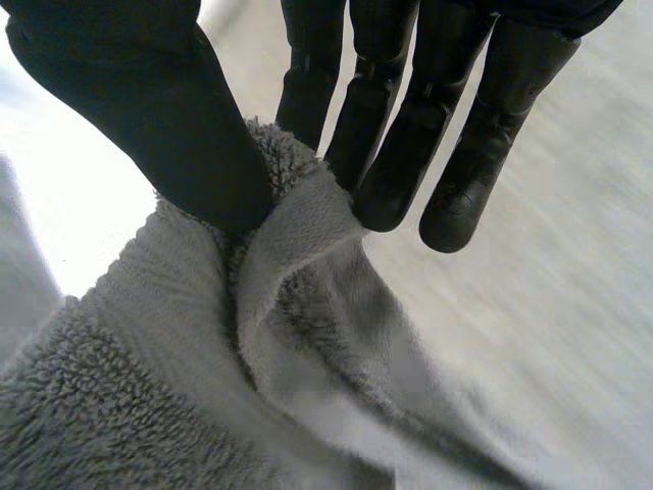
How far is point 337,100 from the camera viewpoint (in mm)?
698

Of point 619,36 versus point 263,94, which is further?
point 263,94

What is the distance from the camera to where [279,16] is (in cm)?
78.9

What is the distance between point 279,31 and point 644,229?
690 millimetres

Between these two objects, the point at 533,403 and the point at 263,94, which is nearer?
the point at 533,403

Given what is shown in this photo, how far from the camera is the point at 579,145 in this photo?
516mm

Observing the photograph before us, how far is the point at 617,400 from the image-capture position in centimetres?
46.6

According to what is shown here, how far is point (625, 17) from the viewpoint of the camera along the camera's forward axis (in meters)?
0.508

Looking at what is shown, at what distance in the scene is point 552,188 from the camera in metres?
0.525

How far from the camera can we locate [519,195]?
1.782ft

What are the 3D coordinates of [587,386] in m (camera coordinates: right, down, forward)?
(0.320, 0.175, 0.482)

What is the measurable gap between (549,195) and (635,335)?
0.633 feet

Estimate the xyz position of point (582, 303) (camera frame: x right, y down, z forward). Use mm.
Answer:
(322, 77, 495)

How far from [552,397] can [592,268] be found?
0.550 feet

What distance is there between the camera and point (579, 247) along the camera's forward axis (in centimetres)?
50.3

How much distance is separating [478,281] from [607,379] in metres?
0.184

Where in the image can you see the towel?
[204,378]
